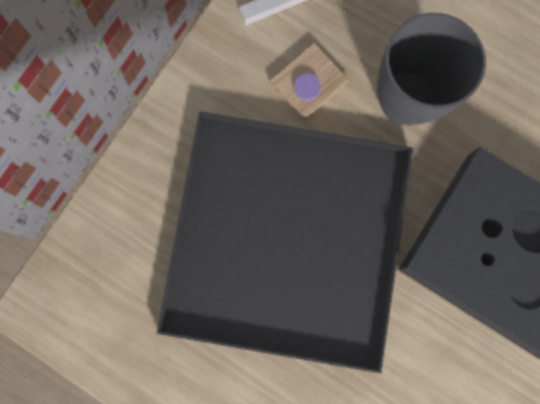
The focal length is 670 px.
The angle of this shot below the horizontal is 82 degrees.
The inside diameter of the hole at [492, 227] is 2.0 cm.
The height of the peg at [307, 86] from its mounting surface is 0.6 cm.
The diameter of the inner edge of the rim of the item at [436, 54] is 8.0 cm.
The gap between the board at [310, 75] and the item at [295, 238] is 1.3 cm.
